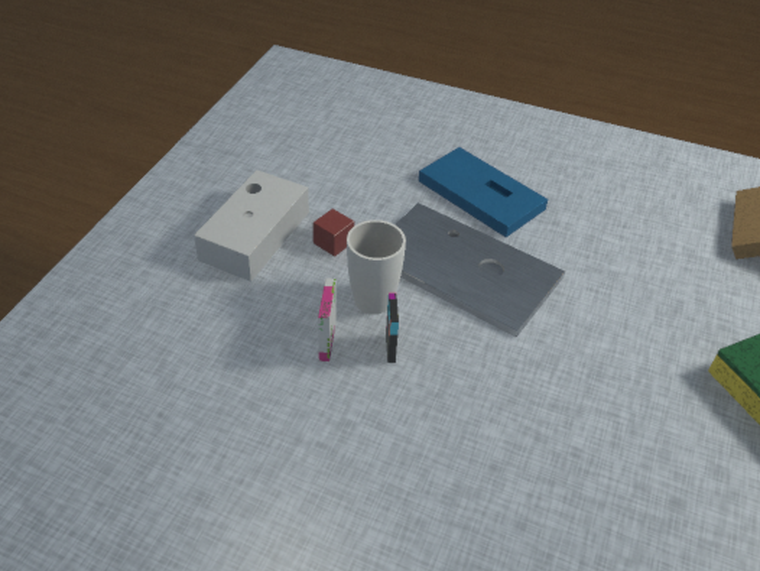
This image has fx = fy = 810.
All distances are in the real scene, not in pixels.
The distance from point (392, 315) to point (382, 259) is 2.0 inches.
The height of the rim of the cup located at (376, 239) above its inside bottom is 3.0 inches.
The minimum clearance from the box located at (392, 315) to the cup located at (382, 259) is 0.7 inches.
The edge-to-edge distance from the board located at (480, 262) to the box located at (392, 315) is 2.6 inches.
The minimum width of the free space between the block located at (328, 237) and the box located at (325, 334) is 3.5 inches.
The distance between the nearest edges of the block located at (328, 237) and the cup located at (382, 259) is 1.9 inches.
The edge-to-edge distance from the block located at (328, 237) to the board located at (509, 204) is 4.8 inches.
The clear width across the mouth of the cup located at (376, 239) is 1.9 inches.
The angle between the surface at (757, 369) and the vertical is 90°.
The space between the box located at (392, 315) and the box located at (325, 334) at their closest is 1.9 inches.
